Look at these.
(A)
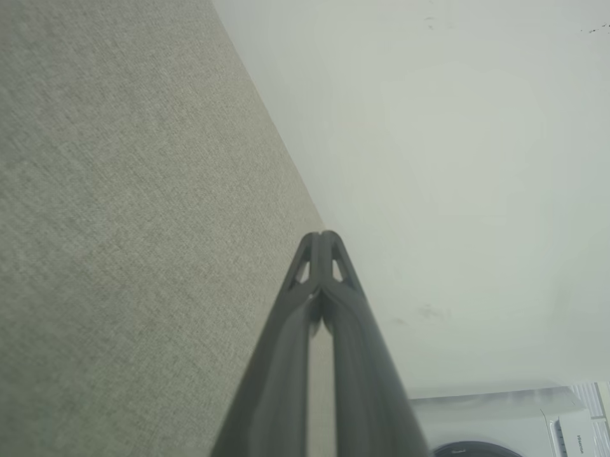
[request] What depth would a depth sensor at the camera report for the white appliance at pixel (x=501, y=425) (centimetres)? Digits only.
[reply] 88.3
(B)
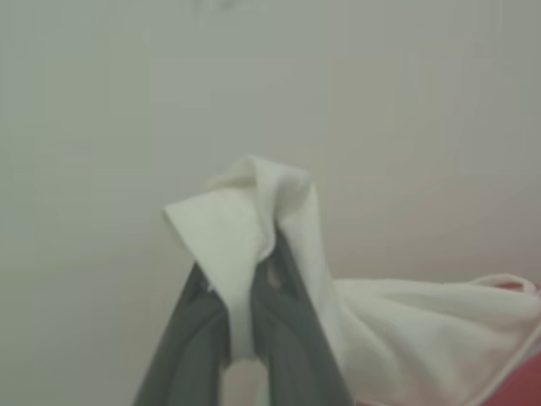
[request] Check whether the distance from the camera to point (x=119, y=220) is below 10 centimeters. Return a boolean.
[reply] false
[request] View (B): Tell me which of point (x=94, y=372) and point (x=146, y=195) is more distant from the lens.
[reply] point (x=94, y=372)
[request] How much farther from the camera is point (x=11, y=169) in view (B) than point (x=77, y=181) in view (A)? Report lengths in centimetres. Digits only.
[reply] 6.9
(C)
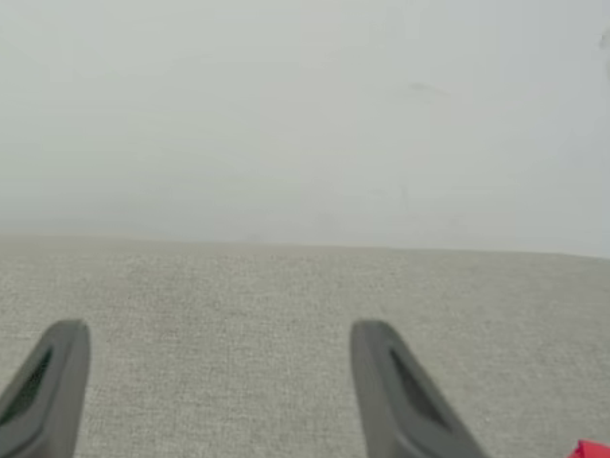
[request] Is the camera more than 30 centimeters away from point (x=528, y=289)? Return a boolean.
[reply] true
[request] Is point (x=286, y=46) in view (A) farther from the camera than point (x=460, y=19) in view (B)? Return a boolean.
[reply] true
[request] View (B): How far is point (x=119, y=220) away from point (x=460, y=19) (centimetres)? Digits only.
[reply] 20.6
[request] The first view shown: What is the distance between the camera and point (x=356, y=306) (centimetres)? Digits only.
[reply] 7.3
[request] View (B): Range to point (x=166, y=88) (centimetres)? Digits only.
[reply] 21.9
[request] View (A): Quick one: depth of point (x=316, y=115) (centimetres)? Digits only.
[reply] 59.8
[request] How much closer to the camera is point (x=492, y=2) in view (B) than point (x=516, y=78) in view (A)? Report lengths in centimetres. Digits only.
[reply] 27.7
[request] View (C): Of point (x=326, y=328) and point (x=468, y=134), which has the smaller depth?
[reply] point (x=326, y=328)
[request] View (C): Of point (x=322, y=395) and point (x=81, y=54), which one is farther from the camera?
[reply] point (x=81, y=54)
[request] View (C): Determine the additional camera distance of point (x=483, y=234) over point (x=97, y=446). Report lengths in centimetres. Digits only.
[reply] 41.2
